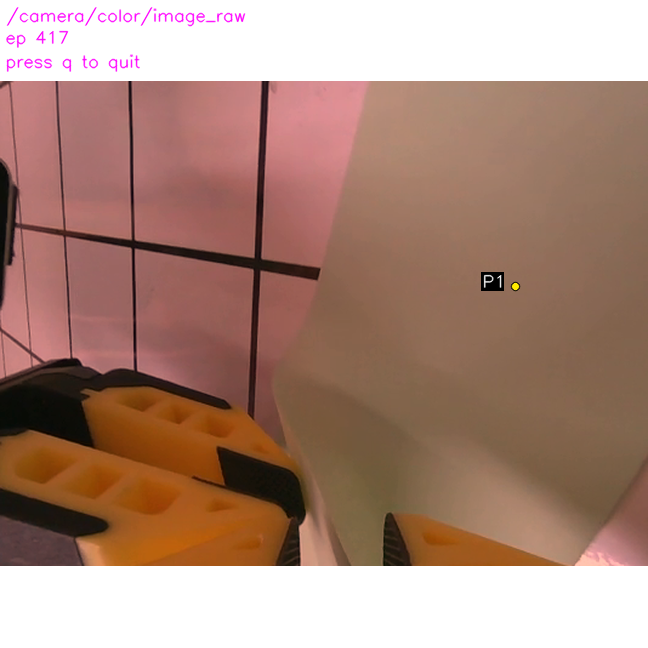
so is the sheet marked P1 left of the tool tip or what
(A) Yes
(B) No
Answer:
B
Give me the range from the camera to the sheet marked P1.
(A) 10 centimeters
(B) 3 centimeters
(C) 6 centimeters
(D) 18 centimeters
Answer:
A
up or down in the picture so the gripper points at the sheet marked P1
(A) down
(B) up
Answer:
B
